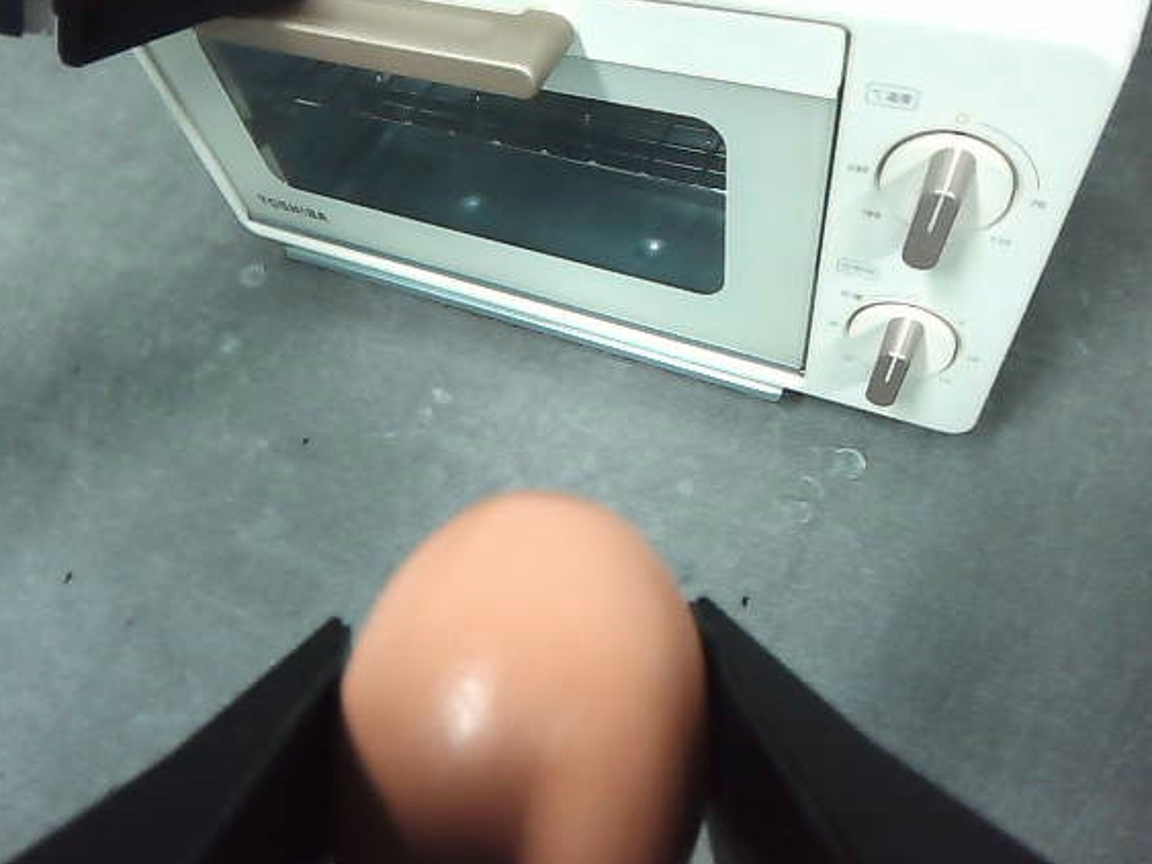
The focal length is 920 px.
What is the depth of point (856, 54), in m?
0.24
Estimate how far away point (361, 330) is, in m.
0.47
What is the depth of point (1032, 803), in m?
0.31
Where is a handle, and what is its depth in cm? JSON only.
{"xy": [436, 41], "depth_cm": 27.9}
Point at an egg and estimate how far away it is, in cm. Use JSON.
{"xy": [526, 674], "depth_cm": 8.7}
